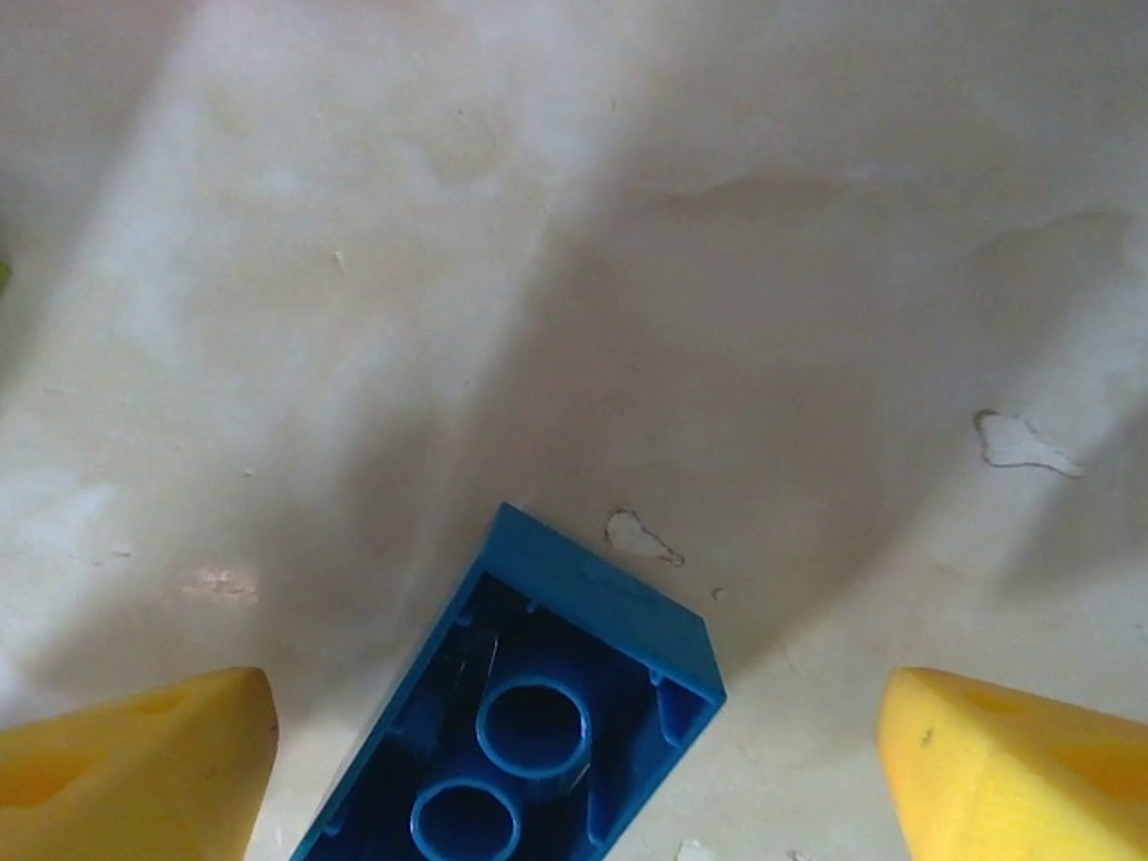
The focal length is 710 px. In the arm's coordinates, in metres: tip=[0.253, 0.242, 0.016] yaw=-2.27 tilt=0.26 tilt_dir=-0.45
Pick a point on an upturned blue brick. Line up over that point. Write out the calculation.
Upturned blue brick: pixel (592, 630)
Going straight down, the gripper lands at: (578, 704)
Gap right in the image ≈ 0.002 m
Gap up in the image ≈ 0.018 m
Image right, in the arm's axes = (cos(yaw), sin(yaw)) = (cos(-2.27), sin(-2.27)) = (-0.644, -0.765)
Image up, in the arm's axes = (-sin(yaw), cos(yaw)) = (0.765, -0.644)
Move = gap right × image right + gap up × image up = 0.002 × (-0.644, -0.765) + 0.018 × (0.765, -0.644) = (0.012, -0.013) m
New position = tip + move = (0.253, 0.242) + (0.012, -0.013) = (0.265, 0.229) m
Distance to move = √(0.012² + (-0.013)²) = 0.018 m
Already lined up (within 0.02 m)? 0.018 < 0.02, so yes
